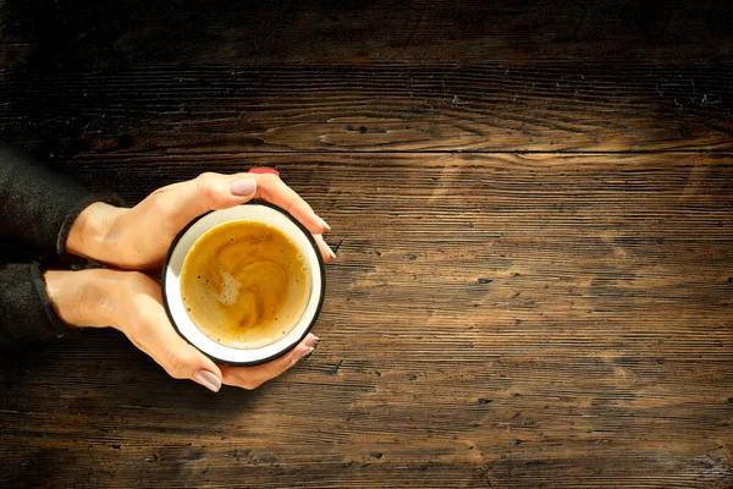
The black cup rim seen at 284,350 appears at a camera distance of 18 inches.
The black cup rim seen at 284,350 lies at a distance from the coffee cup seen at 243,284 of about 2 inches.
Seen from the camera, the coffee cup seen at 243,284 lies at a depth of 18 inches.
The distance of the point at 571,174 from the point at 154,389 is about 12 inches.
The image puts the point at 154,389 at a depth of 20 inches.
The point at 571,174 has a depth from the camera of 21 inches.
By my estimate, the point at 695,170 is 21 inches from the camera.
Measured from the camera, the point at 687,263 is 21 inches away.
